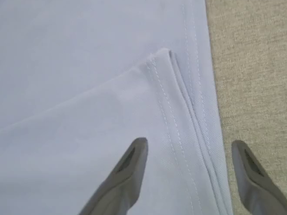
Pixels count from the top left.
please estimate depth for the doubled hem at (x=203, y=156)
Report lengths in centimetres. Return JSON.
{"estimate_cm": 13.1}

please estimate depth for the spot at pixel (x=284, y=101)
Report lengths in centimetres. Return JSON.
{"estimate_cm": 11.7}

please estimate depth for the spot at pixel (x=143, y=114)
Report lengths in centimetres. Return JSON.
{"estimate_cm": 15.1}

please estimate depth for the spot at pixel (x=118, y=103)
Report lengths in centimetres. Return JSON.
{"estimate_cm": 15.9}

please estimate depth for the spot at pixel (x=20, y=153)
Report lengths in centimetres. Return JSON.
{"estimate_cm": 19.4}

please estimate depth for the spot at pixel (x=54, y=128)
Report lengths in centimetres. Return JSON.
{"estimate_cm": 18.3}

